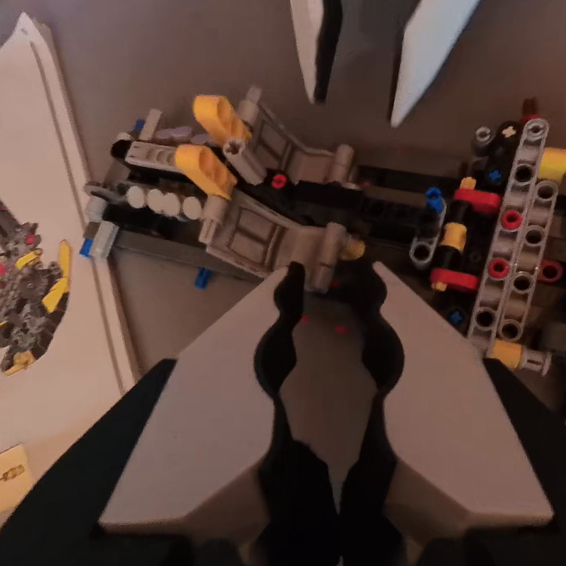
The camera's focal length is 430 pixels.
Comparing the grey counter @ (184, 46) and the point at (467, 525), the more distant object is the grey counter @ (184, 46).
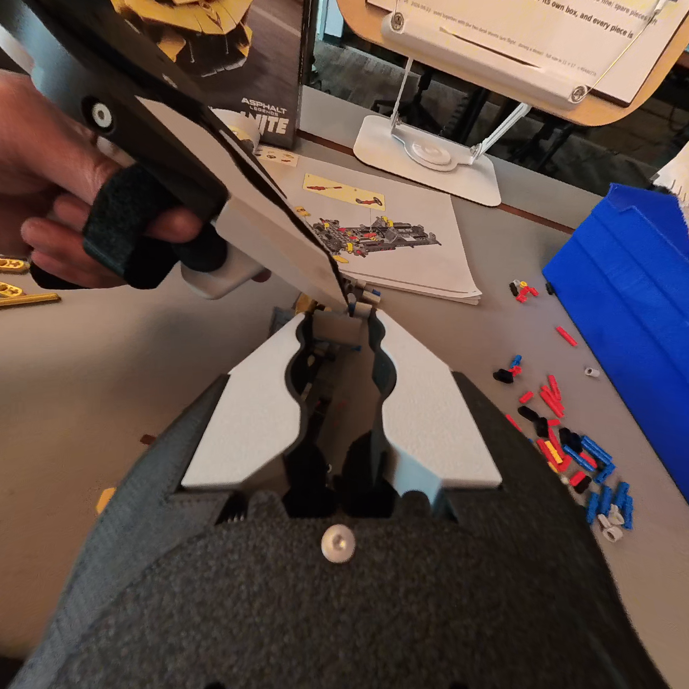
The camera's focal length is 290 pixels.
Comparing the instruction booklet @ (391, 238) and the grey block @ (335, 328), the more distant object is the instruction booklet.
